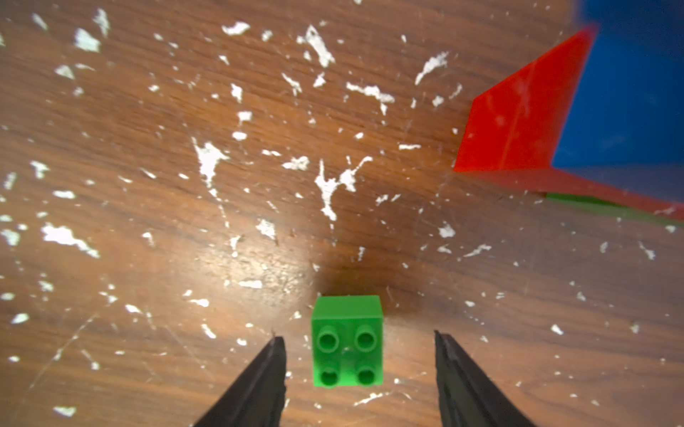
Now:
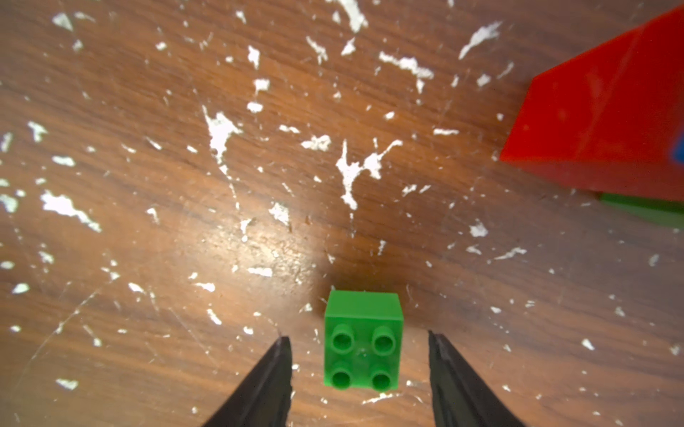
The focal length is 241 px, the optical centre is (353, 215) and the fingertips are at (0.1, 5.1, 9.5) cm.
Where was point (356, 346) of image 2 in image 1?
[341, 345]
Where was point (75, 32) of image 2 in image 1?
[76, 81]
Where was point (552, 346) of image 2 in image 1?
[525, 334]
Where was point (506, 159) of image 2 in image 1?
[458, 170]
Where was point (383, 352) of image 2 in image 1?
[366, 348]
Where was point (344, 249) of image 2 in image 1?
[327, 257]
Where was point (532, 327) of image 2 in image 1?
[504, 318]
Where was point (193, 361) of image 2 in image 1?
[190, 377]
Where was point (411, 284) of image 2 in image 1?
[391, 285]
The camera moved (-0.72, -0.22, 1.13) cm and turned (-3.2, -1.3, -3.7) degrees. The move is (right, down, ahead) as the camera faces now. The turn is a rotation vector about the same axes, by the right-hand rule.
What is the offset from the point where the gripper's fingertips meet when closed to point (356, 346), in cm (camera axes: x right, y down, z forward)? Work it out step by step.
Match in image 1: (341, 345)
Lens distortion: small
With the camera's turn undone = (341, 345) rotated by (3.2, 1.3, 3.7) degrees = (339, 327)
Parallax in y = 327 - 346 = -19 px
Pixels from centre = 327 - 215 = 112 px
Depth = (focal length · move down - pixels from centre · move ahead) / parallax = (241 · (-0.22) - 112 · 1.13) / (-19) = (-53.02 - 126.56) / (-19) = -179.58 / (-19) = 9.5 cm
Right of the camera ≈ 0.1 cm
Down from the camera ≈ 4.8 cm
From the fingertips = (right, down, depth) - fingertips = (0.1, 4.8, 9.5) - (0.1, 5.1, 9.5) = (0.0, -0.3, 0.0) cm
Is that point where the fingertips would close? yes
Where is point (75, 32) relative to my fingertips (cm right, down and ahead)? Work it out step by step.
Match in image 1: (76, 81)
Lens distortion: small, but non-square pixels can throw off triangulation
Depth by eye ≈ 9.6 cm
Right of the camera ≈ -11.1 cm
Down from the camera ≈ -6.8 cm
From the fingertips = (right, down, depth) - fingertips = (-11.1, -6.8, 9.6) - (0.1, 5.1, 9.5) = (-11.2, -11.9, 0.1) cm
Is that point where the fingertips would close? no
